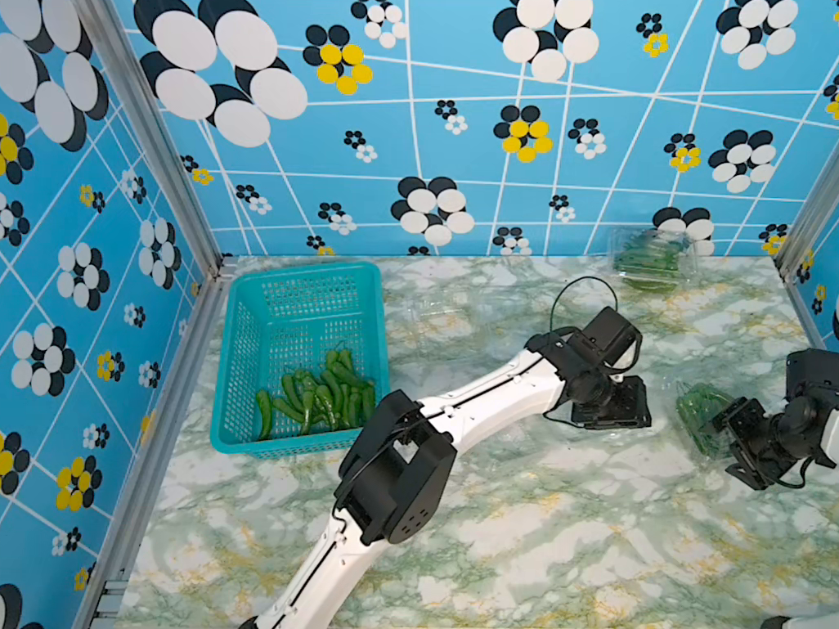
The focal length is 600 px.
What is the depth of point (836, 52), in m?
0.927
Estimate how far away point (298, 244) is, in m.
1.247
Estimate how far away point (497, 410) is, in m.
0.622
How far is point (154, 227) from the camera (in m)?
1.067
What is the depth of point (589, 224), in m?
1.209
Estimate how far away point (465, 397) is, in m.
0.617
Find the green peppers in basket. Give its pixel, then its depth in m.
(304, 397), 0.968 m
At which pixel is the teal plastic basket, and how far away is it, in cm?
(298, 338), 111.2 cm
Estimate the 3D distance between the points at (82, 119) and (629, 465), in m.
0.961
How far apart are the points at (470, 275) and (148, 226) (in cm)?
59.0
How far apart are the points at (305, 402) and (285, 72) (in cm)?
52.8
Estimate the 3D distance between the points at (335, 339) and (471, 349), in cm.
25.1
